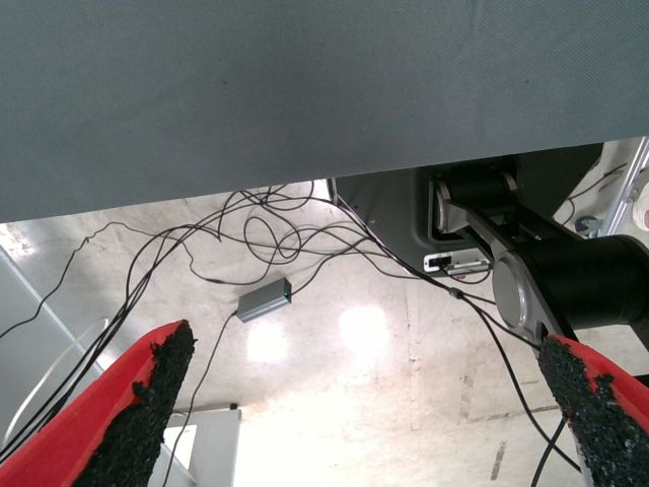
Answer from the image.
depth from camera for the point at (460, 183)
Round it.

Around 85 cm.

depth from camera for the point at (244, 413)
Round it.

Around 197 cm.

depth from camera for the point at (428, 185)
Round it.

Around 88 cm.

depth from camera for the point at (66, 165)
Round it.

Around 21 cm.

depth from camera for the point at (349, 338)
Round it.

Around 165 cm.

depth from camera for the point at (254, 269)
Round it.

Around 139 cm.

